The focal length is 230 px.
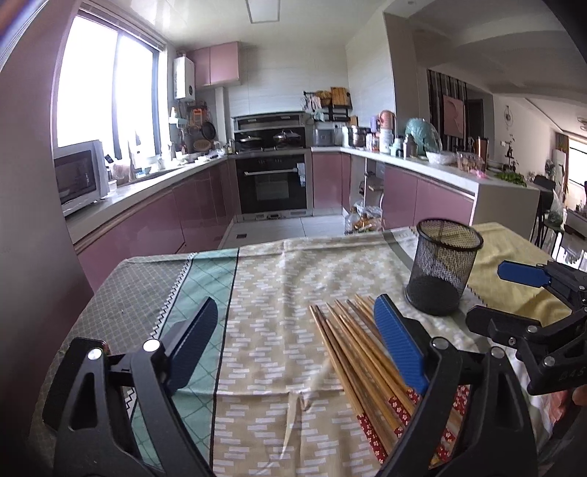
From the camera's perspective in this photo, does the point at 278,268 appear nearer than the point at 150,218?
Yes

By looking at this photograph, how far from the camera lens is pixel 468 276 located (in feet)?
0.69

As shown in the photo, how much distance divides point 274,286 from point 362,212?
62.97 inches

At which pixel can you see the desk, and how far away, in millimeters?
[279,279], 321 millimeters

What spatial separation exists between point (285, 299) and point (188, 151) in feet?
8.59

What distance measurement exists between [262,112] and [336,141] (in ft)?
3.36

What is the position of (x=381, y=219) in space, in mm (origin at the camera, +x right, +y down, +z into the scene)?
(618, -128, 1535)

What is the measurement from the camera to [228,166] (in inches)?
90.77

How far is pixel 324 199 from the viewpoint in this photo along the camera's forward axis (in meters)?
2.58

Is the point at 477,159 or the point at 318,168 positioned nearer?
the point at 477,159

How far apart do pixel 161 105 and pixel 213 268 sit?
2367 mm

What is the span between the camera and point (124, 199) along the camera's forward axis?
617 mm

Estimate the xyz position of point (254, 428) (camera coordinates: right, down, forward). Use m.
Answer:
(-0.033, 0.153, 0.130)

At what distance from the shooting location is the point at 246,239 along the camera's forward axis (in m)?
2.17

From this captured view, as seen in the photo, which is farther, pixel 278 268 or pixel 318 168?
pixel 318 168

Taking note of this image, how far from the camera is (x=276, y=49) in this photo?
86.28 inches

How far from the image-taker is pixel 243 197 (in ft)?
8.11

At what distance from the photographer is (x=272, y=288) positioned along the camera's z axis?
0.30 metres
